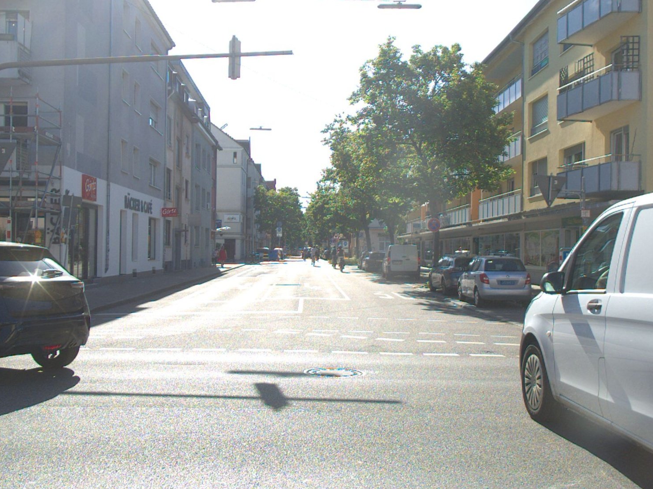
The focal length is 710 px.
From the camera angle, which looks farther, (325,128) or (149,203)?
(325,128)

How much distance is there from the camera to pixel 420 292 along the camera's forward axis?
92.7 feet

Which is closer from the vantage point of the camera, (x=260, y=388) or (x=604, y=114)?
(x=260, y=388)

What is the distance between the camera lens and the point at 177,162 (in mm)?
44131

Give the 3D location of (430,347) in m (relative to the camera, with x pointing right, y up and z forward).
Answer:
(1.67, -1.59, 11.59)

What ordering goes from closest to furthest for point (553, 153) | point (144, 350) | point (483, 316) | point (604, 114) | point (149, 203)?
point (144, 350) → point (483, 316) → point (604, 114) → point (553, 153) → point (149, 203)

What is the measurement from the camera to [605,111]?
25611mm

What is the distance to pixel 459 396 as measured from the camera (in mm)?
7444

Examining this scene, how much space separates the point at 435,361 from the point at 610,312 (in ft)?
16.8

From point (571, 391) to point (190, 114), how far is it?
42213 millimetres

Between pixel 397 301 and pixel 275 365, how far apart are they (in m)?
14.1

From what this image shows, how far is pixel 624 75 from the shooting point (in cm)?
2345

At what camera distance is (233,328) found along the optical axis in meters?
14.2

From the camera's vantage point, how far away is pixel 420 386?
7.84m

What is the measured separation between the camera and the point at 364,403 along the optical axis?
6.98m

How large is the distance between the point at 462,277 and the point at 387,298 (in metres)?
2.59

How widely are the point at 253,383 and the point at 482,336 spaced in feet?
22.3

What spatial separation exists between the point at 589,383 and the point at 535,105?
31.3 metres

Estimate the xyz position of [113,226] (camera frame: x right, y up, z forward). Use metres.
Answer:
(-8.51, 0.67, 28.22)

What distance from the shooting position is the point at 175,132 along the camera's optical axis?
42.3 meters

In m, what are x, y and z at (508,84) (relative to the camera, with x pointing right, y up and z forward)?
(10.90, 9.20, 43.31)

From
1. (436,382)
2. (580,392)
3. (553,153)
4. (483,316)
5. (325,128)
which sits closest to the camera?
(580,392)

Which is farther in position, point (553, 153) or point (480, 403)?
point (553, 153)
